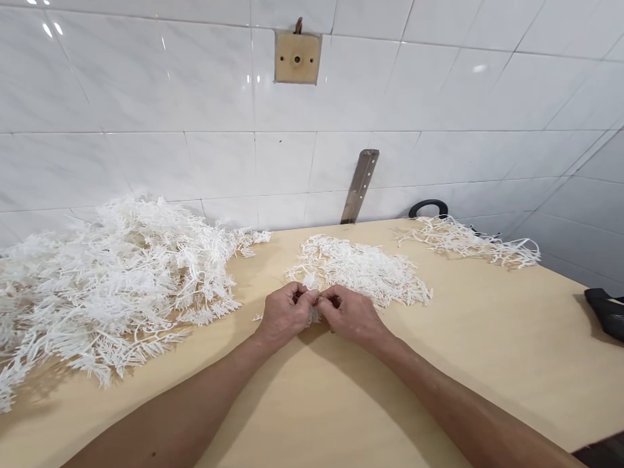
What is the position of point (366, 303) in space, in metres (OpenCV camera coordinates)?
(0.080, 0.142, 0.356)

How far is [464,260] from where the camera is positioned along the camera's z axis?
644 mm

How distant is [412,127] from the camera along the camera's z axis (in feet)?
2.044

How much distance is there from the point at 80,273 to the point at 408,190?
2.951 ft

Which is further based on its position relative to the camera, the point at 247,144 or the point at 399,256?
the point at 399,256

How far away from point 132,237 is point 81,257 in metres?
0.095

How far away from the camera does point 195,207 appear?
52.1 cm

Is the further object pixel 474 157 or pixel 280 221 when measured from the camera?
pixel 474 157

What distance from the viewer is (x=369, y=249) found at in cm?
60.8

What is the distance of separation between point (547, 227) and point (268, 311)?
162.3cm

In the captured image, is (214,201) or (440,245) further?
(440,245)

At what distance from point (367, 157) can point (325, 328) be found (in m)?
0.549

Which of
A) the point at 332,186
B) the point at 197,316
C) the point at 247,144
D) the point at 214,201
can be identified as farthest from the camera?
the point at 332,186

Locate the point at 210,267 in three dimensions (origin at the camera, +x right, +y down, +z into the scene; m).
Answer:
(-0.201, 0.089, 0.395)

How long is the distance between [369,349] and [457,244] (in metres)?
0.515

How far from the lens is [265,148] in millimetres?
494

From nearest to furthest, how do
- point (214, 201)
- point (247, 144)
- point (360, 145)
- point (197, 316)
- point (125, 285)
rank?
point (125, 285)
point (197, 316)
point (247, 144)
point (214, 201)
point (360, 145)

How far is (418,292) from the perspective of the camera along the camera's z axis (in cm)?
50.0

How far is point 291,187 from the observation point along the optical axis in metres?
0.597

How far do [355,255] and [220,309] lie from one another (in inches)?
13.51

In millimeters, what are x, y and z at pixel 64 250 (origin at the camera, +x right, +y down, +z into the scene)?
(-462, 42, 320)

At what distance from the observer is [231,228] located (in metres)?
0.598

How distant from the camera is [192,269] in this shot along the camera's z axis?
374 mm
